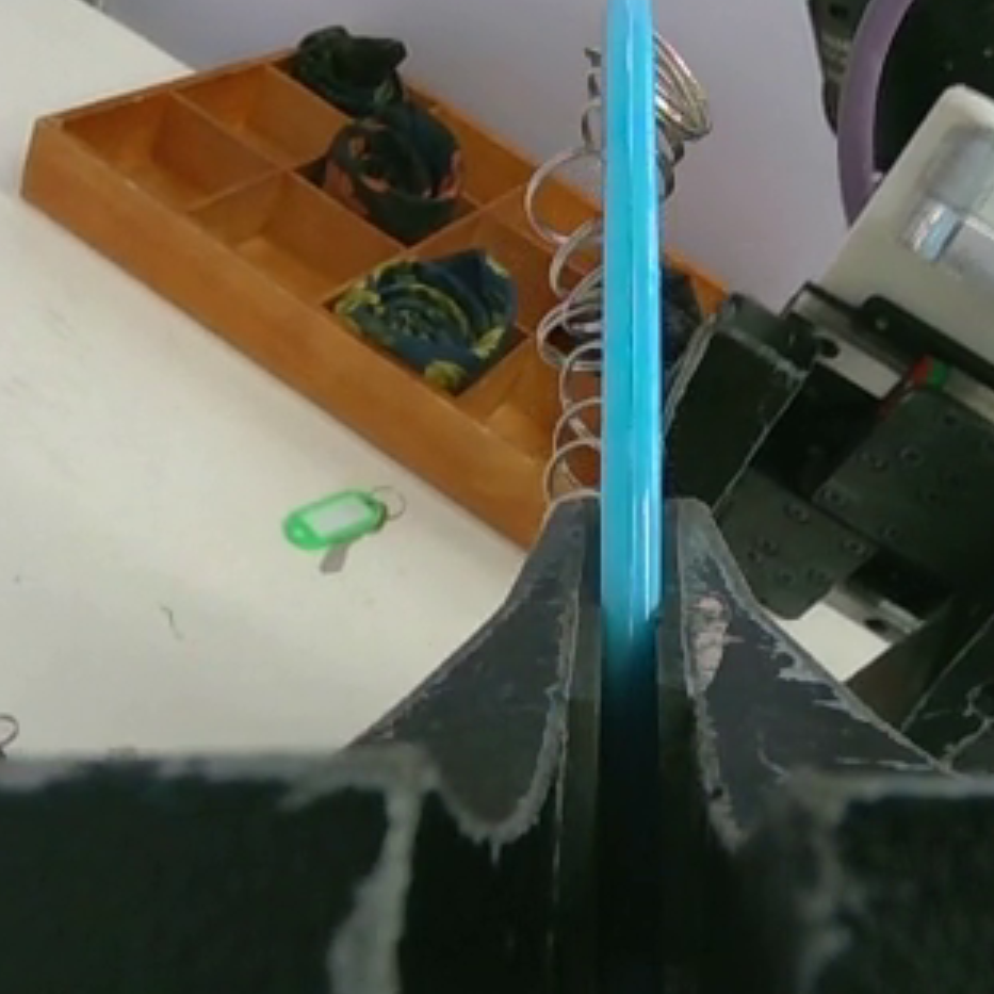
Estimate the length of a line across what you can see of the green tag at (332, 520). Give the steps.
True size ≈ 4.7 cm
Edges: (290, 538), (382, 501)
Size in the image = √((382 − 290)² + (538 − 501)²) = 99 px
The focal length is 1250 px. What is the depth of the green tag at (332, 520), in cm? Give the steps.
Depth = focal length × true size / size in the image = 1250 × 4.7 / 99 = 59.3 cm
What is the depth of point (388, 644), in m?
0.53
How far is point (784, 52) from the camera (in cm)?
75.3
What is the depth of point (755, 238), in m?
0.81
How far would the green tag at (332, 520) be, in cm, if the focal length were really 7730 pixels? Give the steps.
Depth = focal length × true size / size in the image = 7730 × 4.7 / 99 = 367.0 cm
